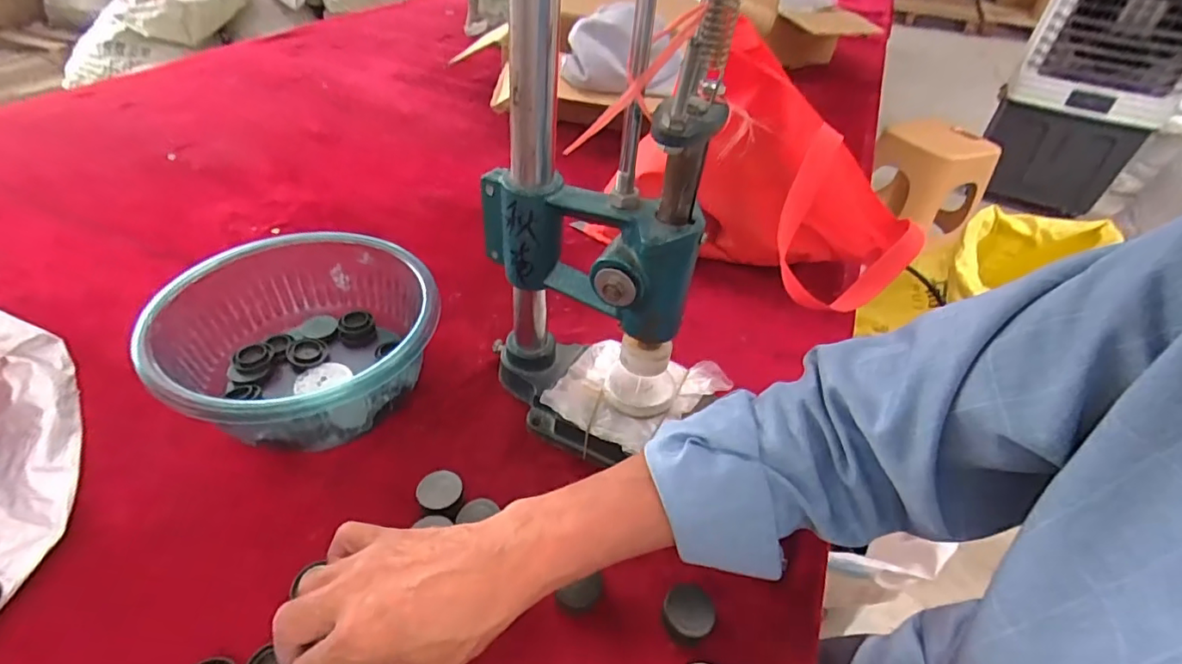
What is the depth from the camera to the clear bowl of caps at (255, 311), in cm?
45.8
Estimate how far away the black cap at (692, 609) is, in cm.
35.6
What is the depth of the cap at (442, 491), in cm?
40.2
